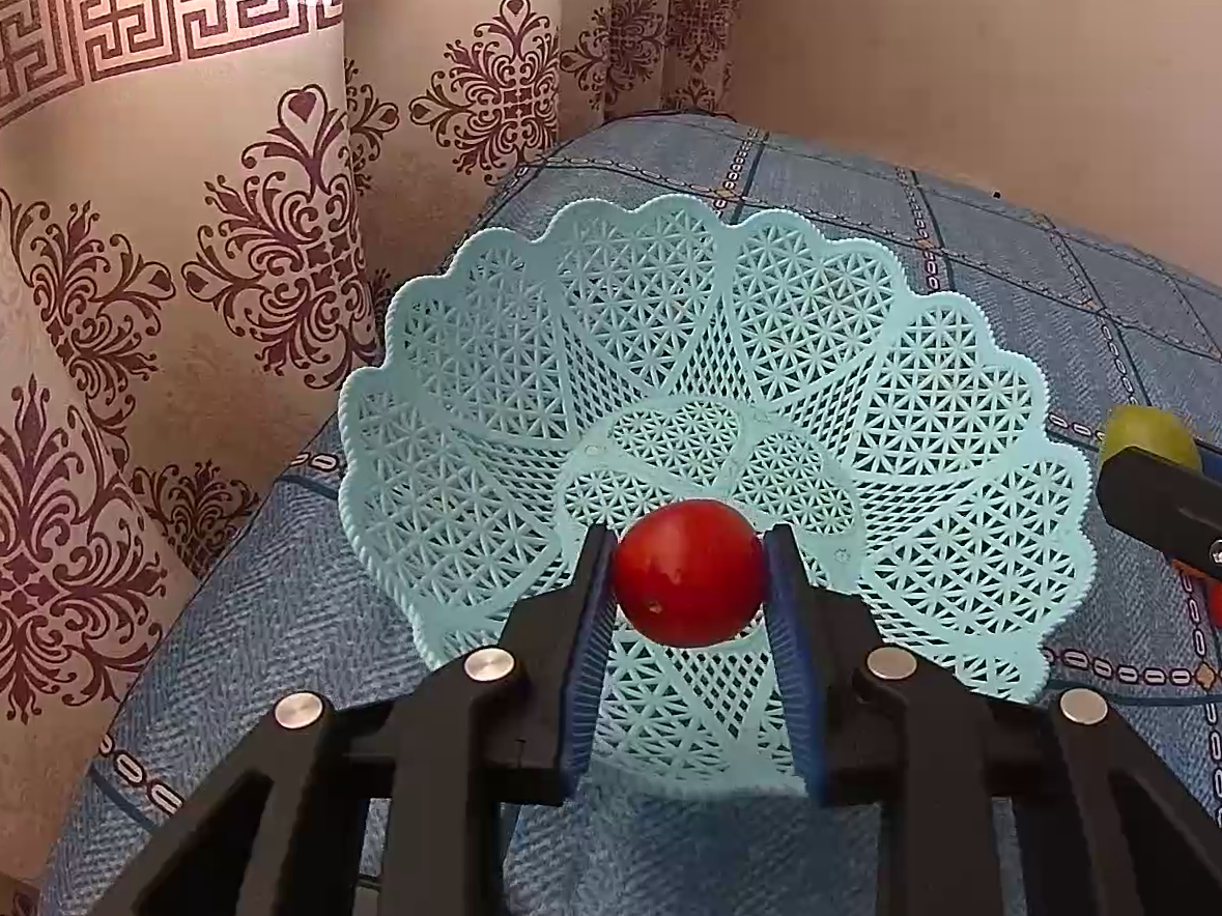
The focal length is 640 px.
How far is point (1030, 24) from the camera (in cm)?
94.1
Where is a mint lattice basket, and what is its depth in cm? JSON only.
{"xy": [607, 368], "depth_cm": 24.4}
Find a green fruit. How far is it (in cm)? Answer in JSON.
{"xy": [1155, 429], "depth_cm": 12.1}
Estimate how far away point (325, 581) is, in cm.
16.7
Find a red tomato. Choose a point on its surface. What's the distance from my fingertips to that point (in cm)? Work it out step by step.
Where the fingertips would meet: pixel (683, 553), depth ~ 13.1 cm
Red tomato: pixel (688, 574), depth ~ 10.9 cm
Ahead = object depth - fingertip depth = 10.9 - 13.1 = -2.2 cm
Right of the fingertips ~ 0.1 cm
Down from the fingertips ~ -0.2 cm
Total distance = sqrt(ahead**2 + right**2 + down**2) = sqrt((-2.2)**2 + 0.1**2 + (-0.2)**2) = 2.2 cm
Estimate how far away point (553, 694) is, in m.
0.07
